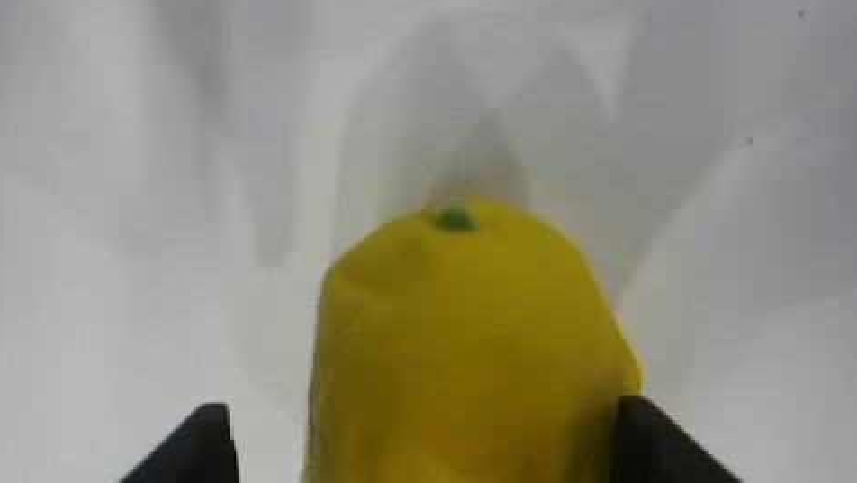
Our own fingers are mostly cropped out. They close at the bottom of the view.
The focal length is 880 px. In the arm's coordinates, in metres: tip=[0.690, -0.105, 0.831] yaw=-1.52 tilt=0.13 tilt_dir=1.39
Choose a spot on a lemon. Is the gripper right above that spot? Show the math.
Lemon: at (458, 438)
Spot straight below the gripper: (416, 462)
Offset right in the picture ≈ 0.006 m
Offset up in the picture ≈ 0.007 m
Picture right, in the arm's axes = (cos(yaw), sin(yaw)) = (cos(-1.52), sin(-1.52)) = (0.051, -0.999)
Picture up, in the arm's axes = (-sin(yaw), cos(yaw)) = (0.999, 0.051)
Move = offset right × picture right + offset up × picture up = 0.006 × (0.051, -0.999) + 0.007 × (0.999, 0.051) = (0.007, -0.006) m
New position = tip + move = (0.690, -0.105) + (0.007, -0.006) = (0.697, -0.111) m
Length of the move = √(0.007² + (-0.006)²) = 0.009 m
Lined up (within 0.02 m)? 0.009 < 0.02, so yes
